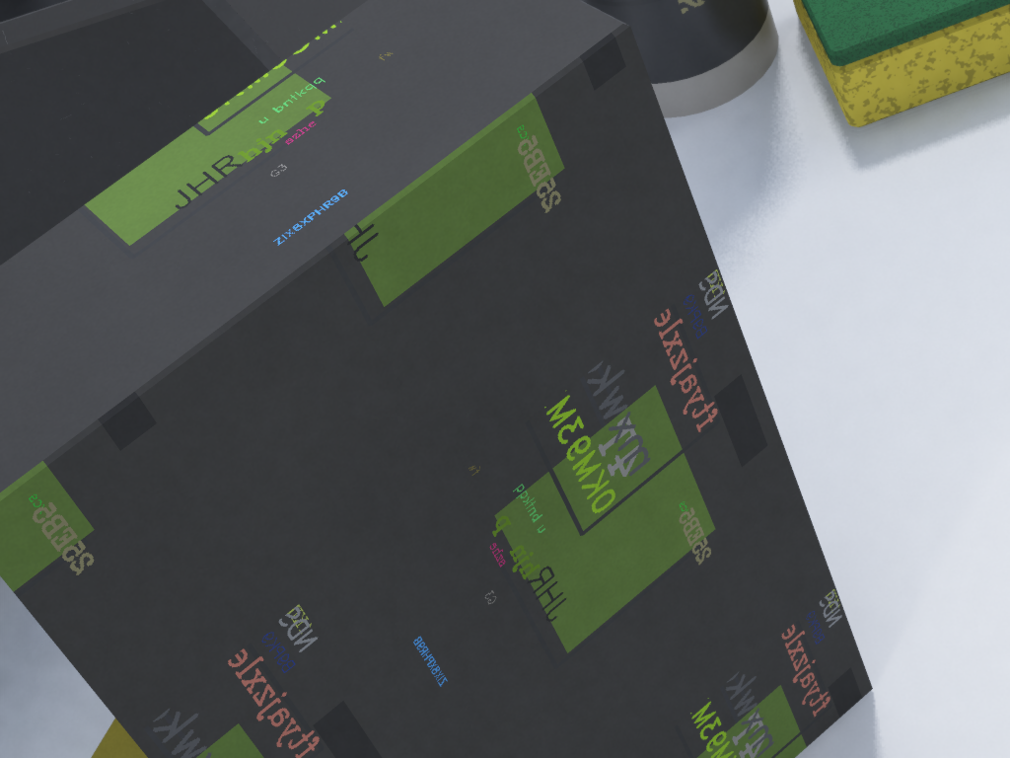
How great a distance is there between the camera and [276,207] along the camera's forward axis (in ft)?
1.187

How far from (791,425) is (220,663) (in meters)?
0.240

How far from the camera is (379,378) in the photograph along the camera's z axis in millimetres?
368

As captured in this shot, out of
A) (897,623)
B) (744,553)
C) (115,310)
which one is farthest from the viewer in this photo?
(897,623)

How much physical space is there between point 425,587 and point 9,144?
19.4cm

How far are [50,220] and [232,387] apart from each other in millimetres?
238

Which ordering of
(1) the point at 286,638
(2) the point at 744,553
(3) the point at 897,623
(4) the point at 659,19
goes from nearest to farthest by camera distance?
1. (1) the point at 286,638
2. (2) the point at 744,553
3. (3) the point at 897,623
4. (4) the point at 659,19

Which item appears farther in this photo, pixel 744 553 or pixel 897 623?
pixel 897 623

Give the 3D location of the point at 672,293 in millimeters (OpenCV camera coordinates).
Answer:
(33, -17, 401)

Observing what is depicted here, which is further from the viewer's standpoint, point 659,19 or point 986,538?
point 659,19

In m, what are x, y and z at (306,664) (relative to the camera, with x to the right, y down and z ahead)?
(-0.038, 0.054, 0.389)

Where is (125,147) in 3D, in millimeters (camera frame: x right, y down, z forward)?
(-99, -60, 536)

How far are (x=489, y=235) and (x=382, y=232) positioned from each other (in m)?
0.023

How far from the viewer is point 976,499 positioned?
533 mm

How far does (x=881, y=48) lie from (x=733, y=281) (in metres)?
0.085

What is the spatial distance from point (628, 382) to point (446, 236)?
0.061m

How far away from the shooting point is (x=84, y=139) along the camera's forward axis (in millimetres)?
528

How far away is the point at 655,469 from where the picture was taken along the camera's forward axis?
0.422m

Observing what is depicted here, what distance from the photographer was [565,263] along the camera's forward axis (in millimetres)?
382

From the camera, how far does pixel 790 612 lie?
470 mm

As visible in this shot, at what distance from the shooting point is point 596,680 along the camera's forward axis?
0.441 metres

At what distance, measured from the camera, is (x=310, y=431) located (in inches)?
14.34
